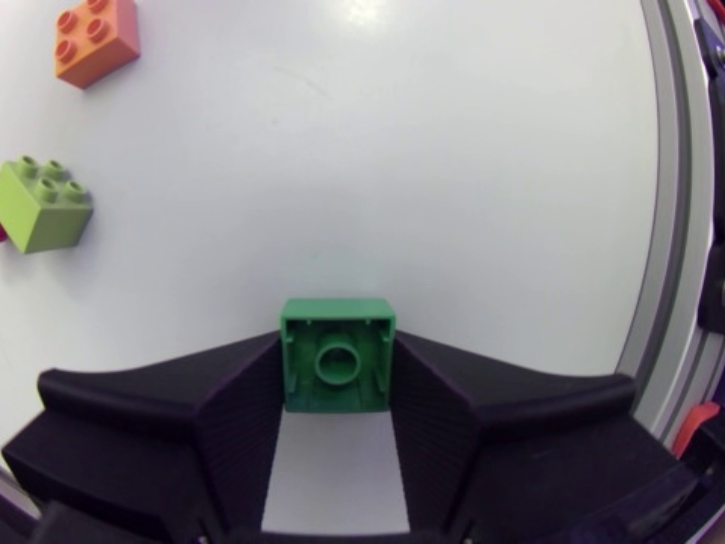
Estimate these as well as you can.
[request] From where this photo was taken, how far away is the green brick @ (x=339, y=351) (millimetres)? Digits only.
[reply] 99
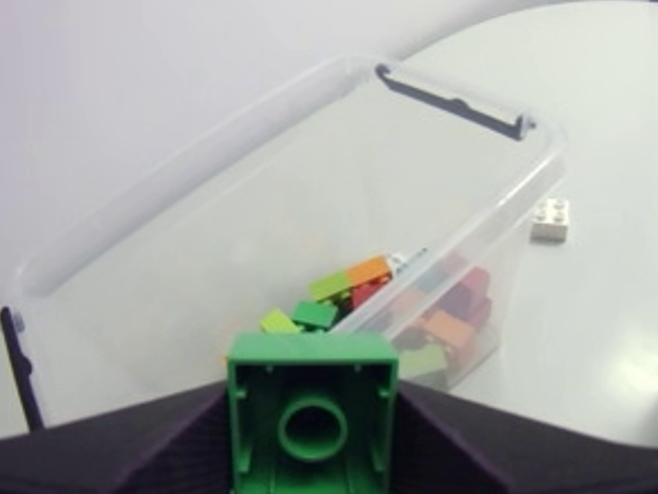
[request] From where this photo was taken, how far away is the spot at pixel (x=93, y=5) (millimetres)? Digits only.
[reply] 428
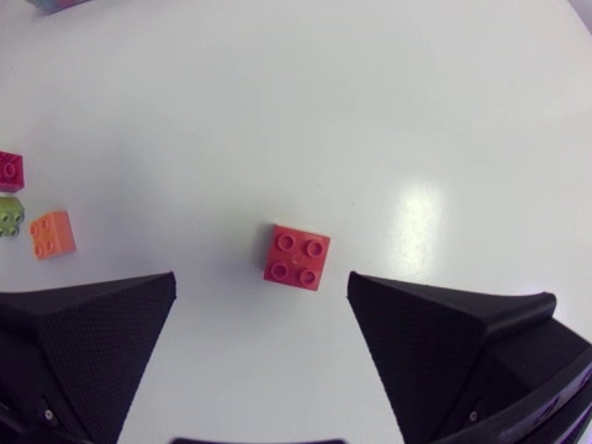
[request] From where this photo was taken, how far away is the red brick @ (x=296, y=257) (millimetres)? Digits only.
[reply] 155
